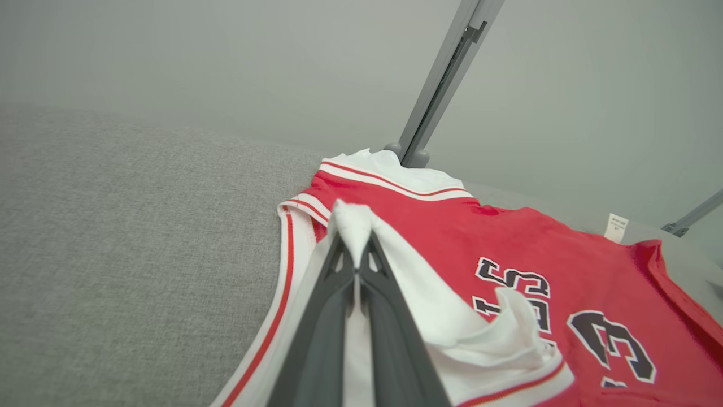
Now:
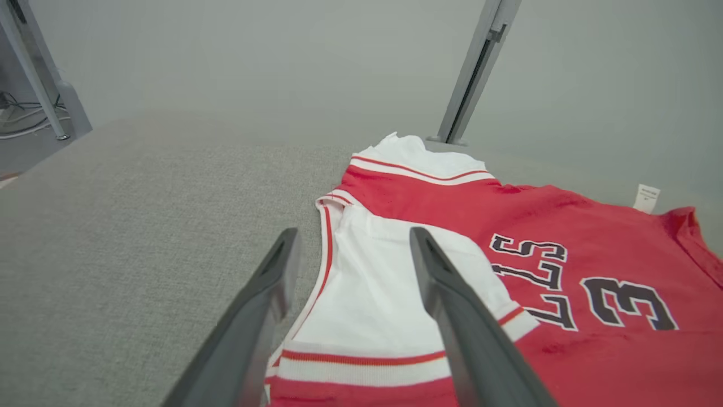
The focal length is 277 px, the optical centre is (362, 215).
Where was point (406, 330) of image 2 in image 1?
out of view
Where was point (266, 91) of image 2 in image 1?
[181, 72]
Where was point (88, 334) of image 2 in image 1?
out of view
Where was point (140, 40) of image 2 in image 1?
out of view
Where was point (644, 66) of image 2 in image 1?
[619, 87]
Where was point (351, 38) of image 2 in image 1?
[296, 14]
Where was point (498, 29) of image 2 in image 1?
[477, 27]
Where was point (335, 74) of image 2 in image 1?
[276, 59]
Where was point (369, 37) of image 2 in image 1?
[321, 15]
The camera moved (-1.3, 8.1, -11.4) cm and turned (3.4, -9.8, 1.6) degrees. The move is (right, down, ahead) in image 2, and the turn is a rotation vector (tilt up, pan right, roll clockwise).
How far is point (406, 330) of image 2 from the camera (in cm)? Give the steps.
In image 1: out of view, so can't triangulate
Depth by eye: about 16.7 cm
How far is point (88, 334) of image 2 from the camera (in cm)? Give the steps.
In image 1: out of view, so can't triangulate
Depth by eye: about 14.7 cm
